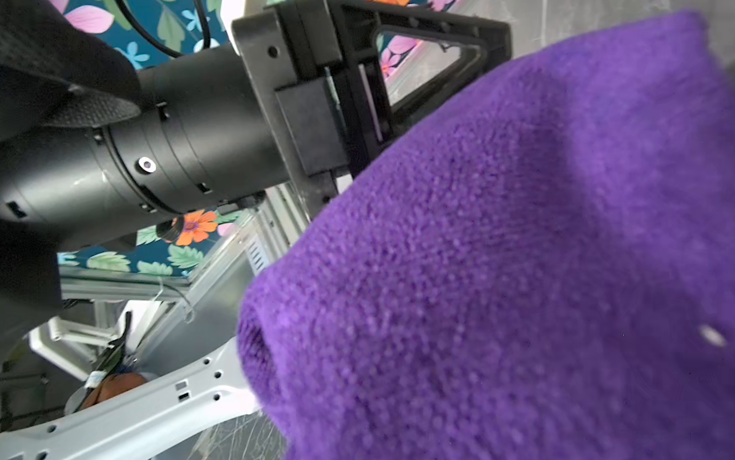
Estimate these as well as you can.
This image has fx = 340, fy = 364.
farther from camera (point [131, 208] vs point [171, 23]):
point [171, 23]
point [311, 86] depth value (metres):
0.098
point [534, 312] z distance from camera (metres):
0.047
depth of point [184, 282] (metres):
0.714
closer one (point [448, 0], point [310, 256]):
point [310, 256]
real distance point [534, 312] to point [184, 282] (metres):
0.774
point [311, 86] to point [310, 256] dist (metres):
0.060
